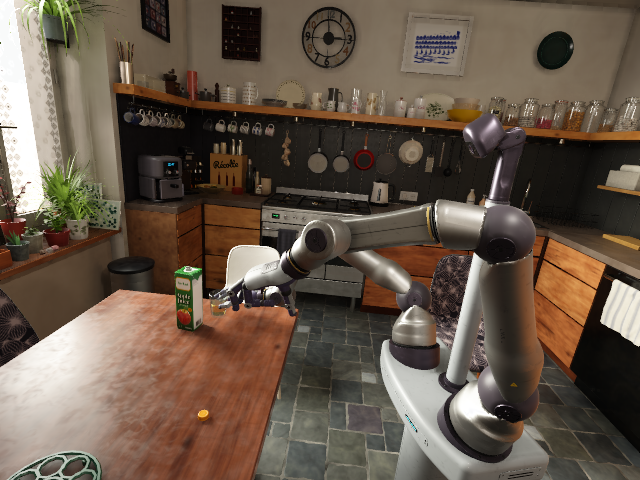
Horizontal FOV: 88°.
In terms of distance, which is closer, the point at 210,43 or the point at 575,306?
the point at 575,306

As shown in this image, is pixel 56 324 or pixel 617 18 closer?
pixel 56 324

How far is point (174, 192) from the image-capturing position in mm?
2442

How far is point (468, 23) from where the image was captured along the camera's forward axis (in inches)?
109.29

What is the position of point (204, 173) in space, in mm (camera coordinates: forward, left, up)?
(3292, 1142, 658)

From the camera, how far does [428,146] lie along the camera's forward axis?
3069 millimetres

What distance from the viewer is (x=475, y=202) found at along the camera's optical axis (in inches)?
125.20

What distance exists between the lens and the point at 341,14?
2821 mm

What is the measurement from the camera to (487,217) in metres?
0.517

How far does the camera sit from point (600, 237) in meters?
2.518

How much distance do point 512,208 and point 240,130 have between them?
9.560ft

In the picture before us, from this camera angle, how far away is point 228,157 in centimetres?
303.6

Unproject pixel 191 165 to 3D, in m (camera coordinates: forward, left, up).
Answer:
(2.760, 1.065, 0.618)

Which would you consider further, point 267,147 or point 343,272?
point 267,147

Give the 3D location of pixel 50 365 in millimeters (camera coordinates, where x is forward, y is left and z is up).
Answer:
(983, 796, -370)

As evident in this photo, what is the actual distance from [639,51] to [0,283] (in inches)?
177.33

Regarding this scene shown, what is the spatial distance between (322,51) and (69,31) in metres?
1.830

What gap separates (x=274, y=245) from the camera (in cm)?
280.9

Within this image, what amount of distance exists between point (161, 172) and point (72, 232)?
25.88 inches

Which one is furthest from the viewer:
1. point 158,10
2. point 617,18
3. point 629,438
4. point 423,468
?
point 617,18

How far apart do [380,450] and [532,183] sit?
2710mm

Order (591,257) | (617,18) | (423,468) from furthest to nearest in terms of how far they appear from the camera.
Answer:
(617,18), (591,257), (423,468)

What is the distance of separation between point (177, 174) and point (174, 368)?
176.5cm
